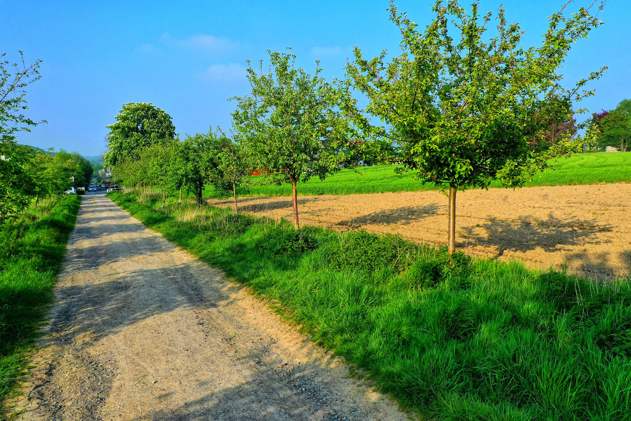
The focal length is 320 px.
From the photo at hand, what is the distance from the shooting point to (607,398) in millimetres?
3580

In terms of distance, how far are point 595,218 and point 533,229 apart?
13.7 feet

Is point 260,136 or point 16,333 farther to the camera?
point 260,136

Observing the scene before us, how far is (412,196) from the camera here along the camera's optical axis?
30.1 meters

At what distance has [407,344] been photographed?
508cm

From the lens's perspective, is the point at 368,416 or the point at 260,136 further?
the point at 260,136

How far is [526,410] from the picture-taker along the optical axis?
3.56 m

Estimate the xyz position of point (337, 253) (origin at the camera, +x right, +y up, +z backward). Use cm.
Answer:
(61, -121, -916)

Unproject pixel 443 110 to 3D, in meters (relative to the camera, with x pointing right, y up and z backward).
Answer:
(3.01, 2.35, -7.65)

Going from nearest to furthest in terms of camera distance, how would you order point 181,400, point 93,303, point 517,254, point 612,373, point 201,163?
point 612,373 < point 181,400 < point 93,303 < point 517,254 < point 201,163

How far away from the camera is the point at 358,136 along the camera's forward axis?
8.31 metres

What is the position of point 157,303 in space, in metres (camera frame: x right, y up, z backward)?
(-3.86, -2.26, -7.91)

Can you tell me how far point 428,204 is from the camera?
941 inches

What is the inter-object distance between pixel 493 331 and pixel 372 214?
16225mm

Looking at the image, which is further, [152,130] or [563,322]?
[152,130]

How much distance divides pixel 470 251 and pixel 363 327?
22.9 feet

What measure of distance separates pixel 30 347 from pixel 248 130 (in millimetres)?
10196

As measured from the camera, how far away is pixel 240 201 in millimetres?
36938

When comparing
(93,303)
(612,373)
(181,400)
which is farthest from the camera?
(93,303)

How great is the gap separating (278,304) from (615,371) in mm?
5630

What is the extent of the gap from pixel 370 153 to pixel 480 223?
35.4 feet

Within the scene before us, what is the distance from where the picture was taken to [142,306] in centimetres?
771

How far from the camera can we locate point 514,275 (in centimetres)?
695
